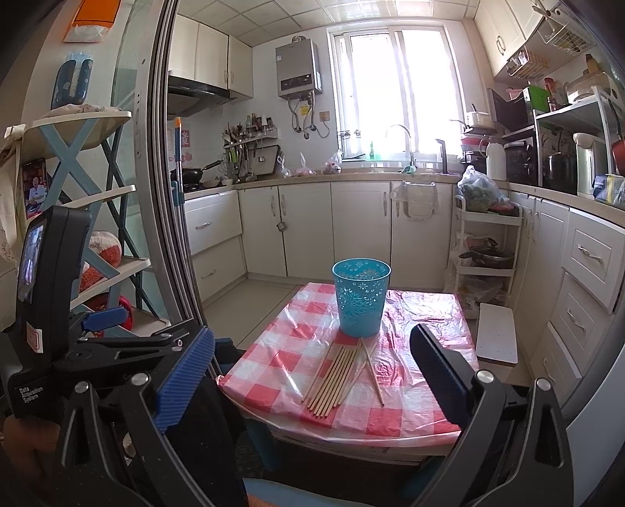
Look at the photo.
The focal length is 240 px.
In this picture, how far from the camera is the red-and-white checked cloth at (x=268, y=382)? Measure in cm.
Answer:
41.5 centimetres
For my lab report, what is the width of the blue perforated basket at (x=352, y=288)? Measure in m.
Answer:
0.107 metres
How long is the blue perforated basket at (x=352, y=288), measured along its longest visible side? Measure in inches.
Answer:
7.6 inches
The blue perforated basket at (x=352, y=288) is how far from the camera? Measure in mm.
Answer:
489 millimetres
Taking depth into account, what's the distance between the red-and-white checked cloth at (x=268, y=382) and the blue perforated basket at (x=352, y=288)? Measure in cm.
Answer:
25.7 centimetres
